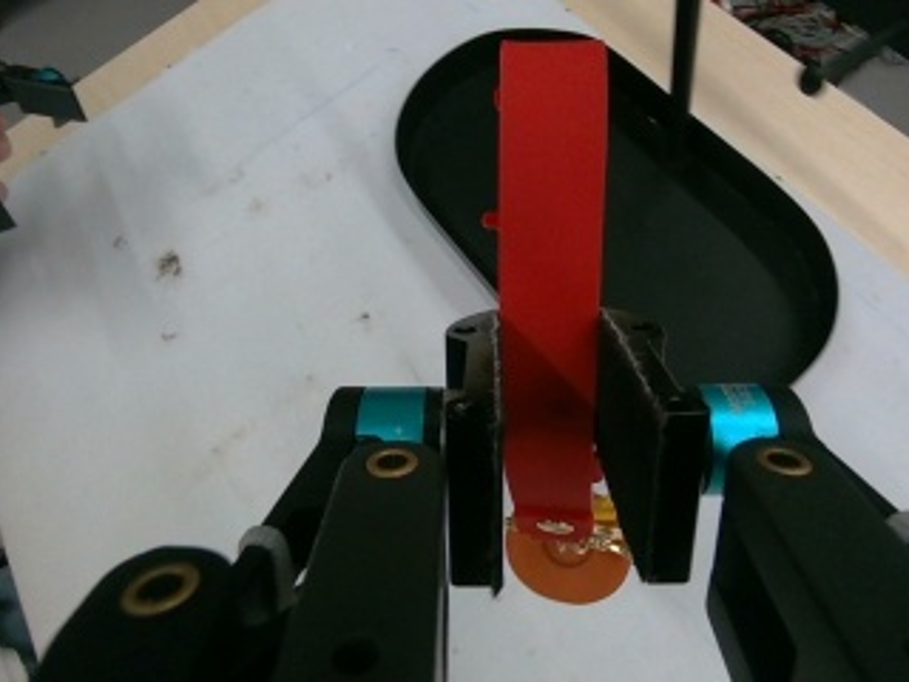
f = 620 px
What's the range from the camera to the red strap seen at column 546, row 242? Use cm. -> 10 cm
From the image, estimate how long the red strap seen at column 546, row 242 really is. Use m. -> 0.09 m
